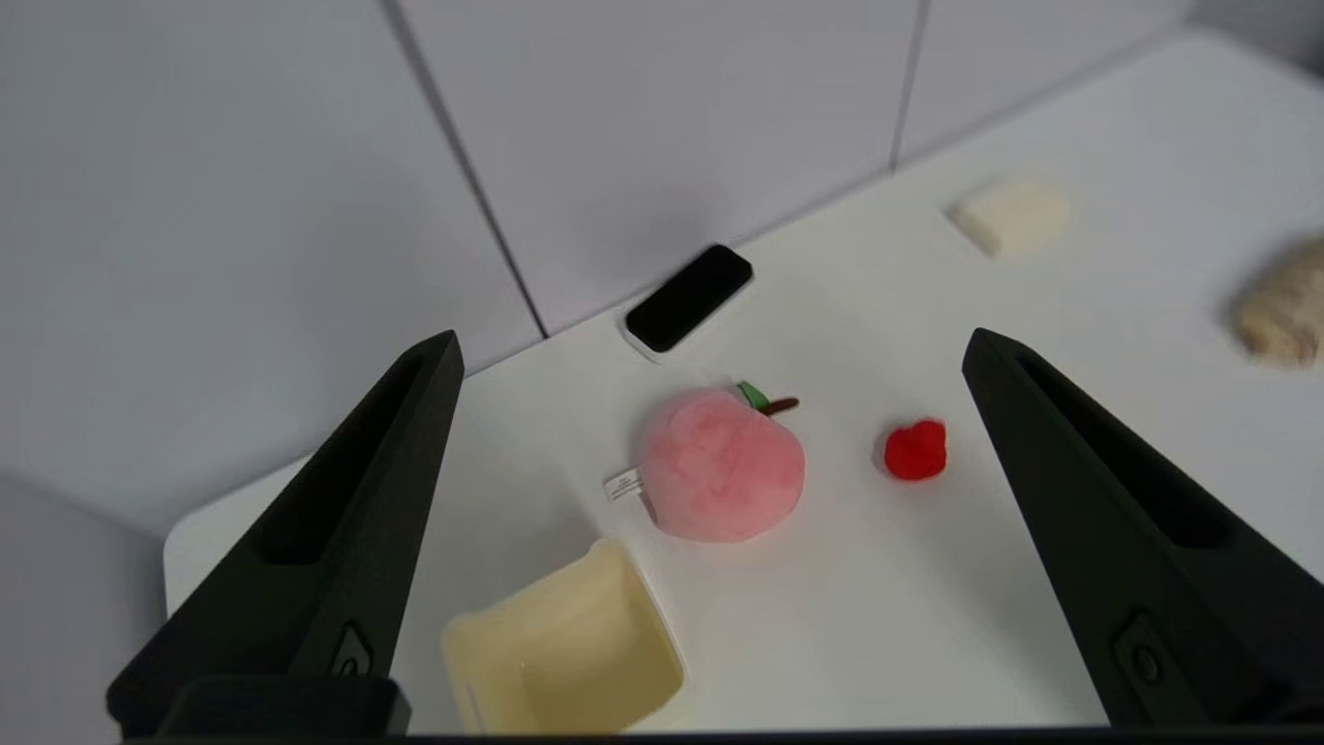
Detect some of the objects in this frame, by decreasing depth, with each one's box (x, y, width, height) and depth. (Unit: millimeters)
- white block: [952, 178, 119, 80]; 633 mm
- black smartphone: [625, 244, 128, 111]; 612 mm
- red heart-shaped object: [882, 419, 64, 62]; 505 mm
- pink plush peach: [639, 389, 166, 153]; 468 mm
- cream plastic container: [442, 540, 242, 195]; 452 mm

